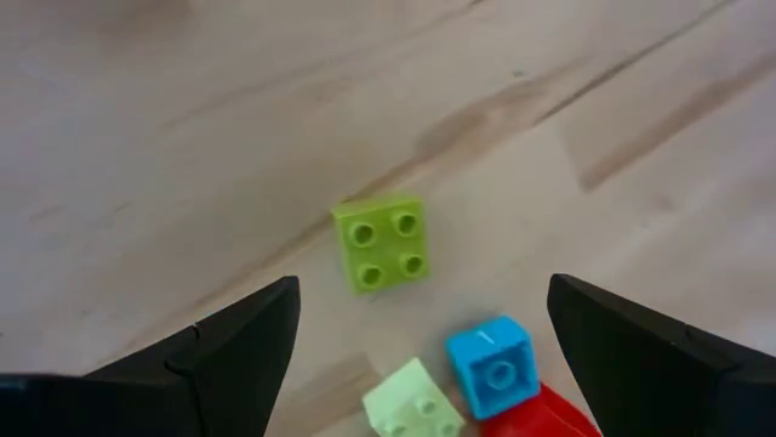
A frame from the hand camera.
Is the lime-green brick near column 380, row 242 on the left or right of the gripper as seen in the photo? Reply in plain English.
Relative to my fingers, the lime-green brick near column 380, row 242 is on my left.
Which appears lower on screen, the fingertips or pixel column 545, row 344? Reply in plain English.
In the frame, pixel column 545, row 344 appears lower than the fingertips.
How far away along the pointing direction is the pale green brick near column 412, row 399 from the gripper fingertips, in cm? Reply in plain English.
Counting only the direction the gripper points, the pale green brick near column 412, row 399 is ahead of the jaw tips by 3.3 centimeters.
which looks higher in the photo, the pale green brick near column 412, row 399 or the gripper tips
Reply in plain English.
The gripper tips are higher in the photo.
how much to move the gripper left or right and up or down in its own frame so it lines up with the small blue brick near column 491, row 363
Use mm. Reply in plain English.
The alignment correction needed for the small blue brick near column 491, row 363 in the tool frame is 33 millimeters right and 60 millimeters down.
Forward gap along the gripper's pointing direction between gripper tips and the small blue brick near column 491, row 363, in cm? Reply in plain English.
The along-axis distance from the fingertips to the small blue brick near column 491, row 363 works out to 4.3 centimeters.
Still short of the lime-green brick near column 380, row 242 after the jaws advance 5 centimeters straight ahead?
no
